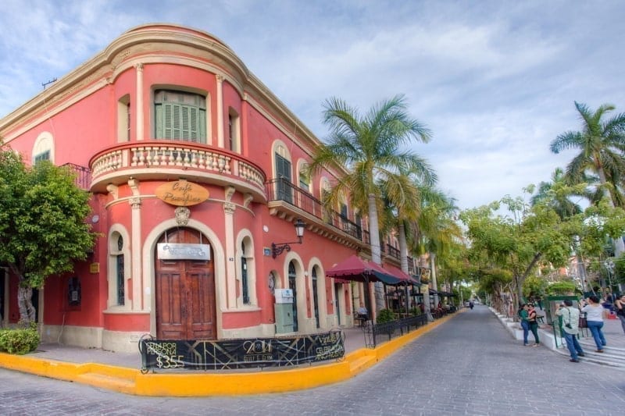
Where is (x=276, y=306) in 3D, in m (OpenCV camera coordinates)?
(-1.20, 3.26, 14.23)

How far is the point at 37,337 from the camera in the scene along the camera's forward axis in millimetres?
10500

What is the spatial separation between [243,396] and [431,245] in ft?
85.1

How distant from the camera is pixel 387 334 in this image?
44.7 ft

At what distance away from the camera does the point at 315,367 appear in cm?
810

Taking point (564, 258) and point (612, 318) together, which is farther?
point (612, 318)

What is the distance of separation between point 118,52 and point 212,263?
6880 millimetres

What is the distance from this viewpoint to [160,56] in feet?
40.2

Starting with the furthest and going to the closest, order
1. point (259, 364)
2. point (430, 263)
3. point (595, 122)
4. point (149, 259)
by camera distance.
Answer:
point (430, 263) > point (595, 122) > point (149, 259) > point (259, 364)

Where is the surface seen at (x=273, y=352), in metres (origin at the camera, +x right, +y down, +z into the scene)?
(-0.73, 2.69, 7.98)

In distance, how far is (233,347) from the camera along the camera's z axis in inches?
306

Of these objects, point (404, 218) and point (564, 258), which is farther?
point (404, 218)

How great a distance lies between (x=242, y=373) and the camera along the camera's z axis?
24.8 ft

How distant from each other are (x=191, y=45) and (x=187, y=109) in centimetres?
184

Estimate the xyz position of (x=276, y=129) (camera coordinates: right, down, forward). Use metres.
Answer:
(-1.44, -3.20, 17.44)

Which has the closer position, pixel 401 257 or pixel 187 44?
pixel 187 44

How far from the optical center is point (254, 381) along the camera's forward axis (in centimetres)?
745

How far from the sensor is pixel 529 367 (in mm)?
9812

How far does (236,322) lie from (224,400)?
4.94 m

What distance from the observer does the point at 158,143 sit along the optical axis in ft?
37.1

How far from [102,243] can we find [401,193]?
9887mm

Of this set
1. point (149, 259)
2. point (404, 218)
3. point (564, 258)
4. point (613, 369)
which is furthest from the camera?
point (404, 218)

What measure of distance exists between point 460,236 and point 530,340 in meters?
12.6
